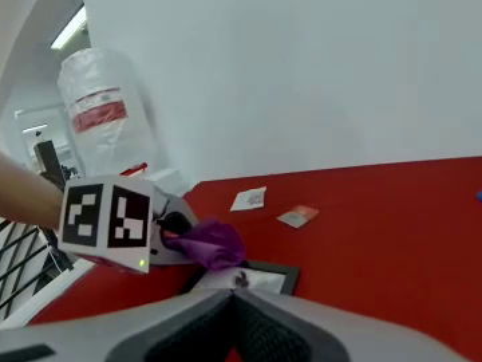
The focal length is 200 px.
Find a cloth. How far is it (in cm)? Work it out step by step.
Location: (214, 246)
Opposite edges: (196, 225), (214, 269)
Size in the image = sqrt((214 - 196)**2 + (269 - 225)**2) = 48 px
True size ~ 6.5 cm
Distance = focal length * true size / size in the image = 200 * 6.5 / 48 = 27.1 cm
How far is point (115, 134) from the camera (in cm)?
57.4
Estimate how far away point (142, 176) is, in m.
0.670
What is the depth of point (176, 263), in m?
0.259
